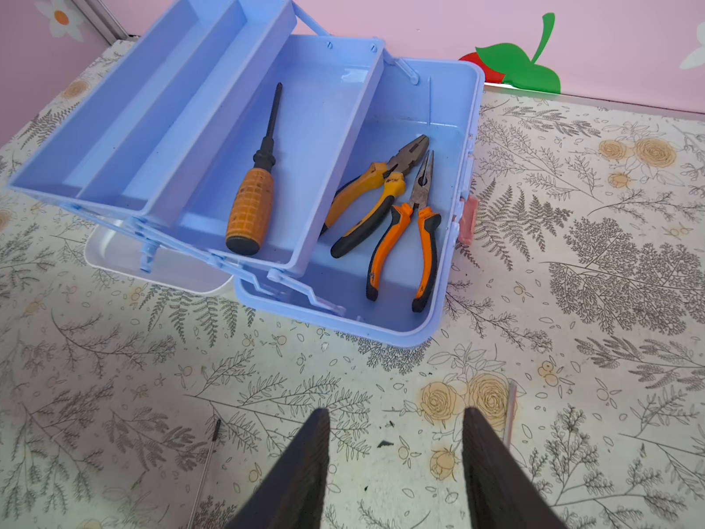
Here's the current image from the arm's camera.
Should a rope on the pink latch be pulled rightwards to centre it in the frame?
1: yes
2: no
2
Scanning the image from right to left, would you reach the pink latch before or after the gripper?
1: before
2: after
1
